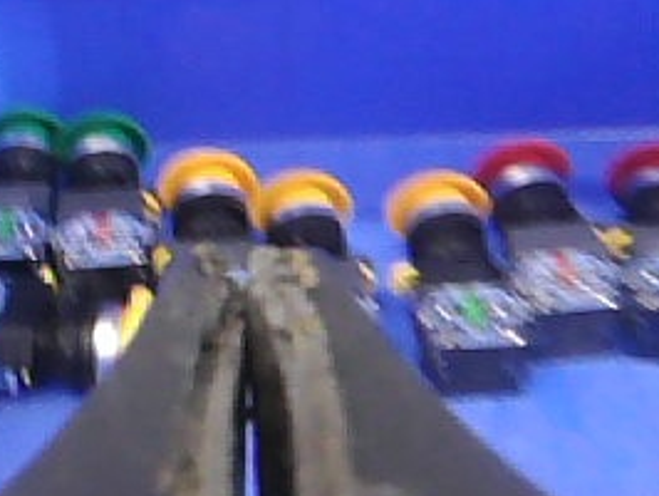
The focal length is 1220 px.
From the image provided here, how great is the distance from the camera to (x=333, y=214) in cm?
44.5

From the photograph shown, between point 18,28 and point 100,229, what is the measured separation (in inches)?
3.55

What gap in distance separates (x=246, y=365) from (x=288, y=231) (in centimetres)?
32.3

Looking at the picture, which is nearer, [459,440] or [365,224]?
[459,440]

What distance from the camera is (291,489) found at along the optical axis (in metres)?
0.087

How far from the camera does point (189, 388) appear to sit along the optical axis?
0.302 feet

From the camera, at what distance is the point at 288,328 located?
0.103 metres

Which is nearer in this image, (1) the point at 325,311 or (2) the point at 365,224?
(1) the point at 325,311

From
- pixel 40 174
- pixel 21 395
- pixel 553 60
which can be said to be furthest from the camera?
pixel 553 60

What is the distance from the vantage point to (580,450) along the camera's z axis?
16.37 inches

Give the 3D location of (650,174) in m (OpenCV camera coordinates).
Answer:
(0.118, -0.028, 0.464)

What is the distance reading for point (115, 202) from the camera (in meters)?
0.443

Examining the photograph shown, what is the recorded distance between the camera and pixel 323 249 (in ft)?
1.428

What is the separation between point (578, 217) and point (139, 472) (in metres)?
0.389

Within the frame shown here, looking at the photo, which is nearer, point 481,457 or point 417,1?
point 481,457

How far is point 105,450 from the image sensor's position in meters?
0.082

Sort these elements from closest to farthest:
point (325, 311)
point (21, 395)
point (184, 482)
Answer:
1. point (184, 482)
2. point (325, 311)
3. point (21, 395)

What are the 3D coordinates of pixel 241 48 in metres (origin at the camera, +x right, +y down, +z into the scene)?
(-0.034, -0.078, 0.477)

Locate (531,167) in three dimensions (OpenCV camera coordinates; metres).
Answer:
(0.075, -0.030, 0.464)

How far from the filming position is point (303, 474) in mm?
83

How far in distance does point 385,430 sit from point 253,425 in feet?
0.115

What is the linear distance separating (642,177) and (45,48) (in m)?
0.233

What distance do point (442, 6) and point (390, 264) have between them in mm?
102
